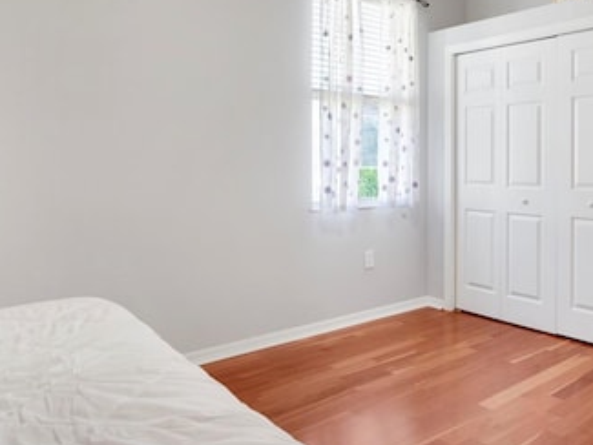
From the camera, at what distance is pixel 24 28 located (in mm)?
2572

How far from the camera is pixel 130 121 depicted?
2851mm

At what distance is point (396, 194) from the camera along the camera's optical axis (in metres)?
3.76

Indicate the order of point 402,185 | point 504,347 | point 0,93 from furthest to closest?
point 402,185 > point 504,347 > point 0,93

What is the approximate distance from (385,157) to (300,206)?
2.58 ft

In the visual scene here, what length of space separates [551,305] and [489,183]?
0.95 meters

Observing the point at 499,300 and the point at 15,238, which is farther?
the point at 499,300

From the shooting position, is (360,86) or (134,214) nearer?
(134,214)

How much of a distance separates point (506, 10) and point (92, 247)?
3357mm

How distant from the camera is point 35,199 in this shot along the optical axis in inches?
106

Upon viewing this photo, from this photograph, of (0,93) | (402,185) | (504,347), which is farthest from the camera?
(402,185)

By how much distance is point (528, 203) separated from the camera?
3.29m

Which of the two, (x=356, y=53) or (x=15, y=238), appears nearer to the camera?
(x=15, y=238)

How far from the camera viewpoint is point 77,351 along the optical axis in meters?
1.53

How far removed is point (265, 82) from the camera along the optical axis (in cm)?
319

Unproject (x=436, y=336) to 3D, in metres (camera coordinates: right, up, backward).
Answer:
(0.94, -0.74, -3.36)

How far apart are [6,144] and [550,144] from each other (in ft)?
9.77

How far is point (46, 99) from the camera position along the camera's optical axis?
2656mm

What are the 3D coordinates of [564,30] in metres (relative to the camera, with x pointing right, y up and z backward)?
(1.70, 1.22, -2.86)

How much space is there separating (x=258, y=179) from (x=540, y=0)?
2.53 m

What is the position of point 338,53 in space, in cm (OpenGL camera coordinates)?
(29, 115, -337)

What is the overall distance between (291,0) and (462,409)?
8.41 ft

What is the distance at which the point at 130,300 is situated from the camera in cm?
295
